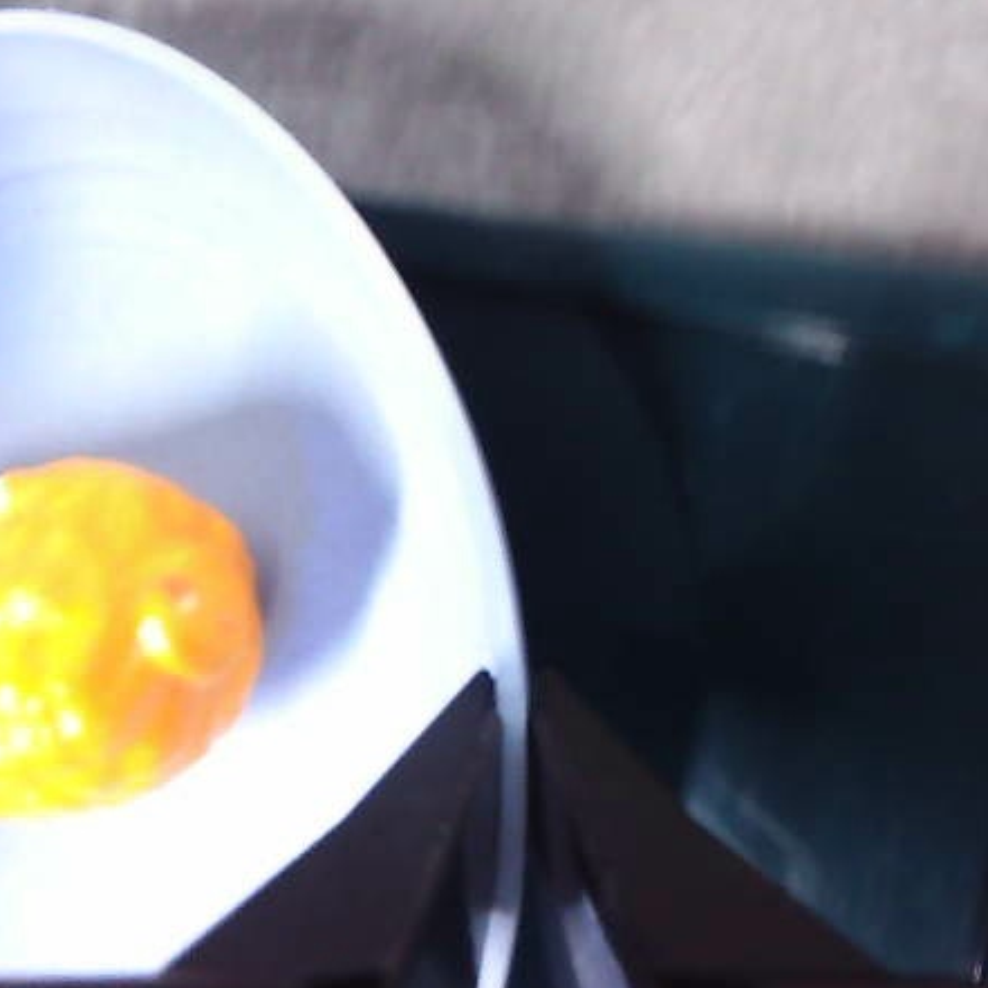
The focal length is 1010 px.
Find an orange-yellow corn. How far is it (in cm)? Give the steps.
Position in the image: (32, 639)
Opposite edges: (19, 471), (19, 814)
Apparent size = 814 - 471 = 343 px
Physical size ≈ 4.4 cm
Distance from the camera = focal length × physical size / apparent size = 1010 × 4.4 / 343 = 13.0 cm
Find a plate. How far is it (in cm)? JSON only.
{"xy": [57, 247], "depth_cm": 16.0}
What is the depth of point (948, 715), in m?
0.12
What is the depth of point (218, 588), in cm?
13.0
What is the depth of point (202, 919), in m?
0.15
